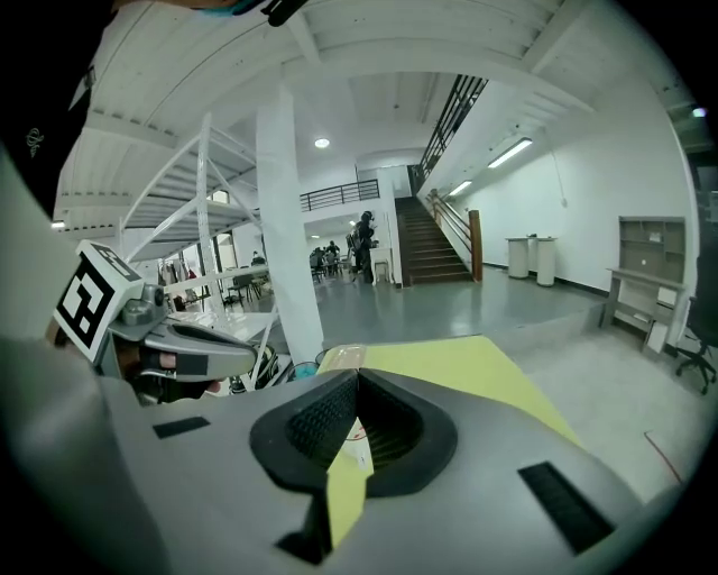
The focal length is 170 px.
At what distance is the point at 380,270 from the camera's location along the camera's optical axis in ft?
12.73

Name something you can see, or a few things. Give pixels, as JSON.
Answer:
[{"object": "white cup", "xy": [356, 435]}]

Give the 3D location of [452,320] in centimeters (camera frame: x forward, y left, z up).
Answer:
(152.0, -93.5, -34.4)

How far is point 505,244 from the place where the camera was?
10.138 ft

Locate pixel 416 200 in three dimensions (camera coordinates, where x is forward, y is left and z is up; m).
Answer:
(5.819, -2.240, 3.216)

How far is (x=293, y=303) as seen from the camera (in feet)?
3.98

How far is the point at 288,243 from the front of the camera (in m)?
1.15

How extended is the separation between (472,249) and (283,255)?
10.049ft

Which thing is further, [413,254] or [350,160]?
[350,160]

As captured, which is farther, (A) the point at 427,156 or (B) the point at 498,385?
(A) the point at 427,156

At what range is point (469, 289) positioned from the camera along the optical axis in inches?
92.80

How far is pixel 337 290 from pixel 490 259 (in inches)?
156.67

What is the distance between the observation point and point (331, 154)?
5977 mm

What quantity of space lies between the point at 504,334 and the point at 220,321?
6.572ft

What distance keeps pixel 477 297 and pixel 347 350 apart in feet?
7.07

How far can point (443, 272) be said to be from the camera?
3.10 m

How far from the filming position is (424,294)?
7.964 ft
